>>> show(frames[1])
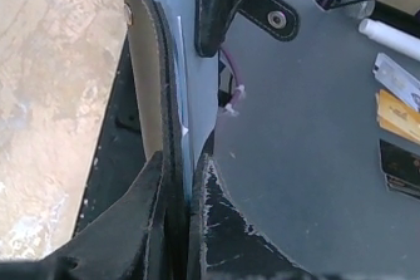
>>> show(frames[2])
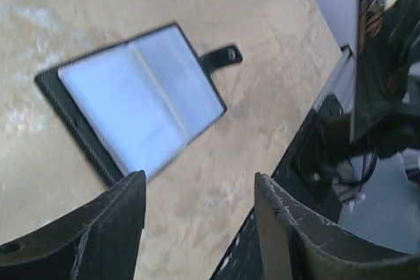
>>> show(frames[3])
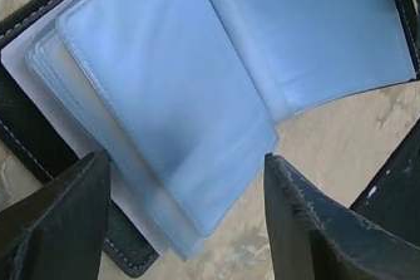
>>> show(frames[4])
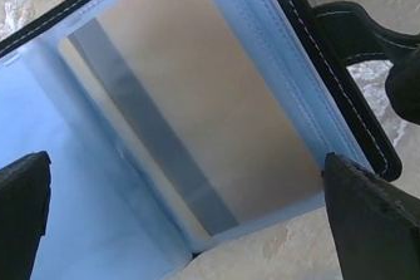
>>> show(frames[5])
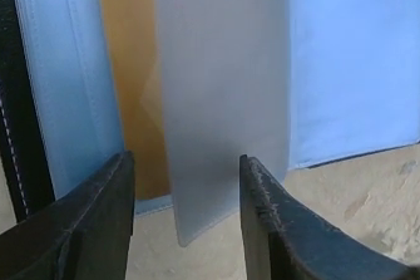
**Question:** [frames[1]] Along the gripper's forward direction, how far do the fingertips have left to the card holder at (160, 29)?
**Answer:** 1.2 cm

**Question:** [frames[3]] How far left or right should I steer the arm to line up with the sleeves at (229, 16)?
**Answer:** Right 1.5 cm

